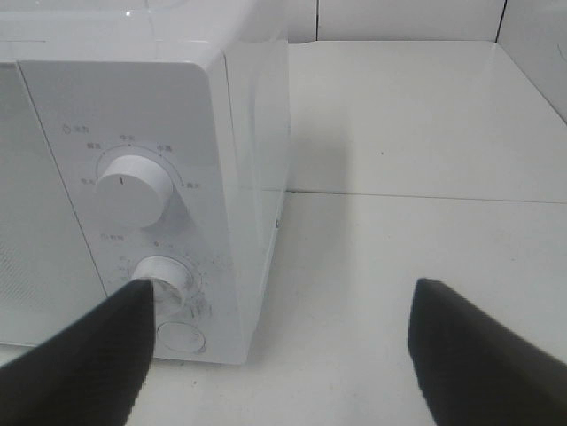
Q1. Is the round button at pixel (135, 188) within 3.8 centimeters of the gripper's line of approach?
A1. no

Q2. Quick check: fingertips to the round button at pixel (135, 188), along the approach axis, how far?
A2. ~116 millimeters

